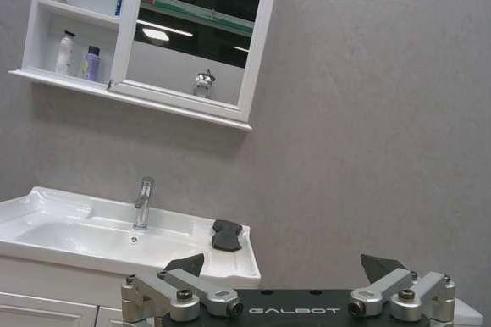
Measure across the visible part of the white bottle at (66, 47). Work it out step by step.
True span ≈ 13.7 cm
Edge pixels: (62, 72), (69, 32)
Span in the image = √((69 - 62)² + (72 - 32)²) = 41 px
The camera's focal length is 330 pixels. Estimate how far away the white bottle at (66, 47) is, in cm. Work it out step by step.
Depth = focal length × true span / span in the image = 330 × 13.7 / 41 = 110.3 cm
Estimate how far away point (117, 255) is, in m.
1.08
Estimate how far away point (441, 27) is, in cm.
129.1
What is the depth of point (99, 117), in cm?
117.8
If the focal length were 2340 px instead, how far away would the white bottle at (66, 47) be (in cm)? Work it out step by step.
Depth = focal length × true span / span in the image = 2340 × 13.7 / 41 = 781.9 cm
